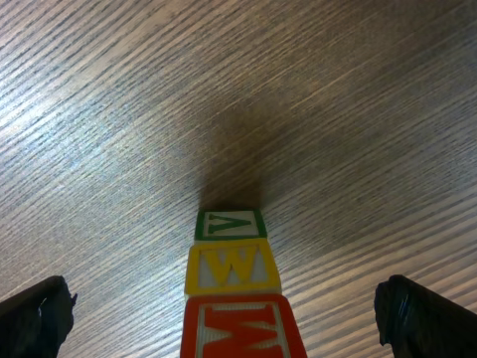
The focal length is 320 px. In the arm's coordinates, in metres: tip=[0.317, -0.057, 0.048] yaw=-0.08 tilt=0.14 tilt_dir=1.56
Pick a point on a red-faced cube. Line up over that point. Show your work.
Red-faced cube: at (238, 326)
Going straight down, the gripper lands at: (224, 293)
Offset right in the image ≈ 0.003 m
Offset up in the image ≈ -0.003 m
Image right, in the arm's axes = (cos(yaw), sin(yaw)) = (cos(-0.08), sin(-0.08)) = (0.997, -0.080)
Image up, in the arm's axes = (-sin(yaw), cos(yaw)) = (0.080, 0.997)
Move = offset right × image right + offset up × image up = 0.003 × (0.997, -0.080) + (-0.003) × (0.080, 0.997) = (0.003, -0.003) m
Target = tip + move = (0.317, -0.057) + (0.003, -0.003) = (0.320, -0.060) m
Length of the move = √(0.003² + (-0.003)²) = 0.004 m
Lined up before the move (within 0.02 m)? 0.004 < 0.02, so yes
